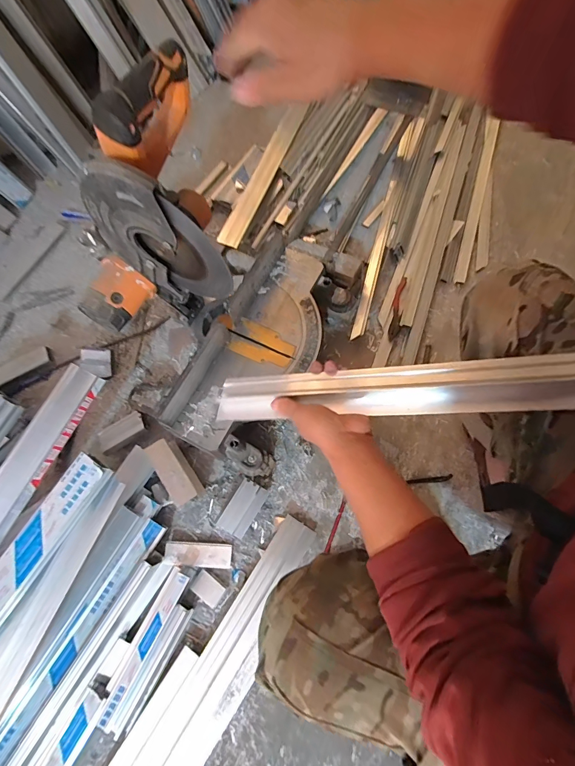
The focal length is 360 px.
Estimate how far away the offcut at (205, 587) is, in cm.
72.3
